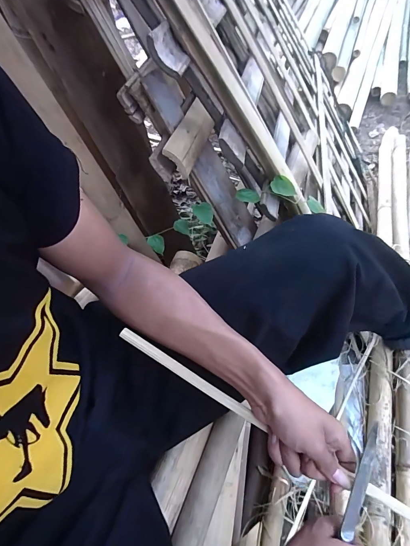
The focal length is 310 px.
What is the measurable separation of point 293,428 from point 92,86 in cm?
56.4

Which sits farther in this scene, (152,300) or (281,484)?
(281,484)

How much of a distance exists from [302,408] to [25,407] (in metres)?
0.240

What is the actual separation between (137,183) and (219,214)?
22.0cm

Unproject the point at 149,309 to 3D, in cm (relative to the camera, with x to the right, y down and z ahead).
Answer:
(-5.7, 4.2, 35.9)

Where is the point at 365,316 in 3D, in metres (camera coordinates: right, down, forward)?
(0.248, 0.067, 0.446)

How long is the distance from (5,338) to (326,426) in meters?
0.285

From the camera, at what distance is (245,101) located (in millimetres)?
436

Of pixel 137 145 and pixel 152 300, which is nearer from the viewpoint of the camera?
pixel 152 300

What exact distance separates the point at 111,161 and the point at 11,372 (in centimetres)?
46.3

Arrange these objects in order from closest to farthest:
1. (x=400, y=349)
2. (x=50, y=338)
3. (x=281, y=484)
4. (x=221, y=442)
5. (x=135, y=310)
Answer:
(x=50, y=338) → (x=135, y=310) → (x=221, y=442) → (x=281, y=484) → (x=400, y=349)

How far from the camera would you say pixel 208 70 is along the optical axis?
42.0cm

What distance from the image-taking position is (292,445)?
0.293 metres

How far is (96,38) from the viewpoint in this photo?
1.670 ft

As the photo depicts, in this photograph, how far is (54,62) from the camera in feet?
1.584

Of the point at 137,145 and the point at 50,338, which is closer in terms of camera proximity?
the point at 50,338

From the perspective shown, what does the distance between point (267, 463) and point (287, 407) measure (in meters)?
0.407

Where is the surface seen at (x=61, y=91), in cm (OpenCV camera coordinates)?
(-20.9, -27.3, 51.1)

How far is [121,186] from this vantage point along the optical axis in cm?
64.9

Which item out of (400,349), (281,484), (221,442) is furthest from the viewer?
(400,349)

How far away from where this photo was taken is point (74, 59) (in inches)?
19.78

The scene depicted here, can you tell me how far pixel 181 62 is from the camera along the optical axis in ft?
1.293

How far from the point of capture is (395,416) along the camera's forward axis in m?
0.578
